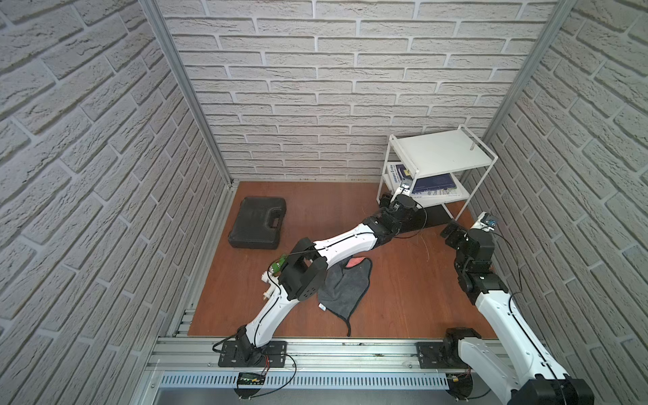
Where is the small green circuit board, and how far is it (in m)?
(243, 378), 0.734 m
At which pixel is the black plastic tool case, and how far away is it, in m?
(246, 223), 1.002 m
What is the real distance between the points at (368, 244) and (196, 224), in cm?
73.1
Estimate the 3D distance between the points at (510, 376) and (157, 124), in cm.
112.0
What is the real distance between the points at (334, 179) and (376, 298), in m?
0.62
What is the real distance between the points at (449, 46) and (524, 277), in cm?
83.1
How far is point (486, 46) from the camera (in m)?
0.80
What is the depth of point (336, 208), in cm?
114.3
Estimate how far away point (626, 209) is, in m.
0.56
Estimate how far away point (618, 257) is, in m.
0.57
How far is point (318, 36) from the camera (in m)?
0.78
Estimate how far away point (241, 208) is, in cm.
105.7
